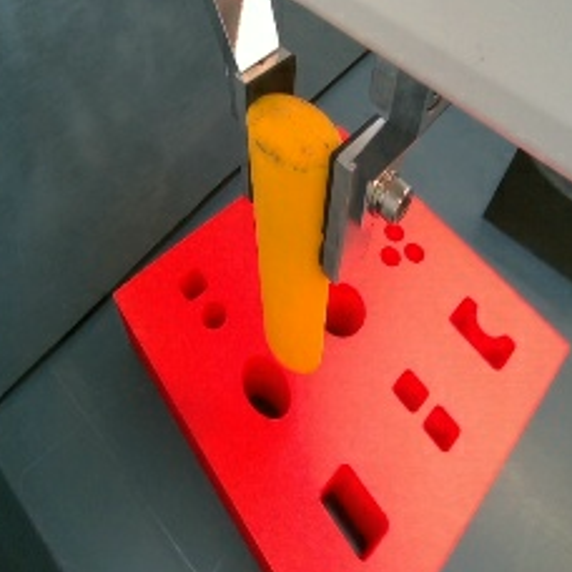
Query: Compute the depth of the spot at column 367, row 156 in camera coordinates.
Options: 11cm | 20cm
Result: 11cm
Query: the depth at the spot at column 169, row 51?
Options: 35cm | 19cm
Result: 35cm
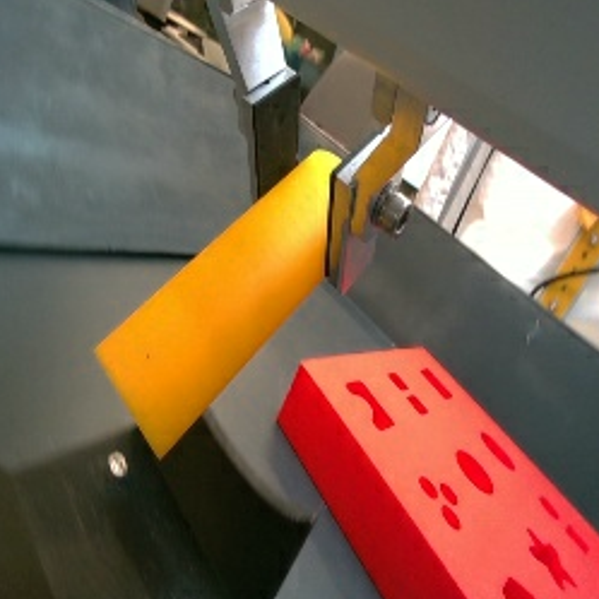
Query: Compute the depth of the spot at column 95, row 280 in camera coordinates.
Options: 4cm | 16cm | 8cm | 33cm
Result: 33cm
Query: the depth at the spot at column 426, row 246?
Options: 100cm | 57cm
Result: 57cm
